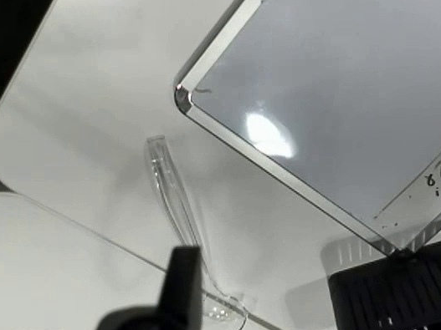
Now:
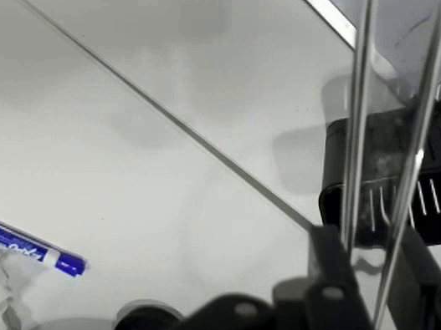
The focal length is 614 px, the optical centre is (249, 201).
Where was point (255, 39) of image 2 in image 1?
[265, 224]
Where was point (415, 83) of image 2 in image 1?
[394, 243]
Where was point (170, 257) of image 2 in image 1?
out of view
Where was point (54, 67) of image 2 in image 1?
[99, 265]
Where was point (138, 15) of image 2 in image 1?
[168, 219]
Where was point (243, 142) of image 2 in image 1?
[261, 299]
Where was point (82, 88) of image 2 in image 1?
[124, 278]
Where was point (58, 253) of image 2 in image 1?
out of view
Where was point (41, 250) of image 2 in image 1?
out of view
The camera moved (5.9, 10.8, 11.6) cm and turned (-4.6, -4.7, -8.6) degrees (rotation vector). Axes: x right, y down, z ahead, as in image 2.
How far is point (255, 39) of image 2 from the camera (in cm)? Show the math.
In image 1: (265, 224)
Lens distortion: small
Corrected for the turn = (265, 224) rotated by (4.6, 4.7, 8.6) degrees = (316, 181)
Parallax in y = 181 - 39 = 142 px
Pixels from centre = 181 - 201 = -20 px
Depth = (focal length * move down - pixels from centre * move ahead) / parallax = (614 * 10.8 - (-20) * 11.6) / 142 = (6631.2 - (-232)) / 142 = 6863.2 / 142 = 48.3 cm
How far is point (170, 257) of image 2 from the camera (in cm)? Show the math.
In image 1: out of view, so can't triangulate
Estimated depth: about 62.2 cm
